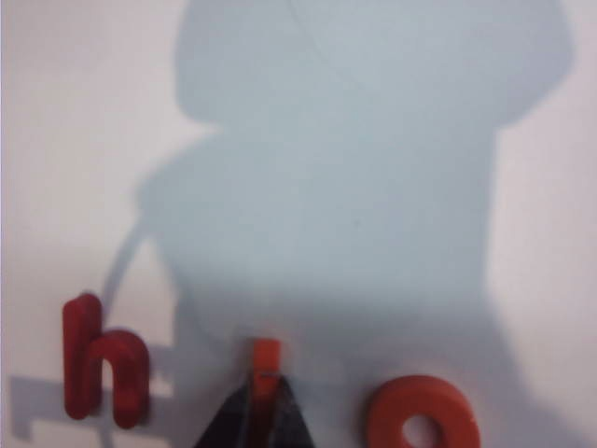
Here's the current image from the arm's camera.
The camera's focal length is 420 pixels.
Q1. dist the spot at (55, 372) to the spot at (339, 422)? (Unit: cm) No need to be exact. Spell it out.
A1. Seven centimetres.

Q2. What depth would a depth sensor at the camera report for the spot at (209, 341)? (Unit: cm) No need to be exact. Spell it out.
A2. Nine centimetres.

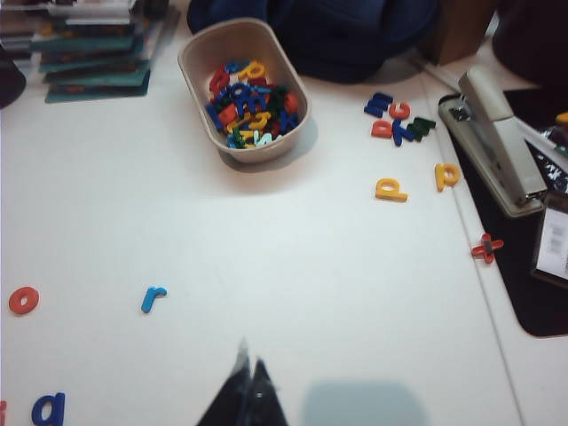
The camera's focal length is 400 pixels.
Q3. dist the spot at (498, 211) to the spot at (537, 358)? (Unit: cm) No need to be exact. Spell it out.
A3. Fourteen centimetres.

Q4. What depth would a depth sensor at the camera report for the spot at (482, 39)? (Unit: cm) No need to be exact. Spell it out.
A4. Fifty-one centimetres.

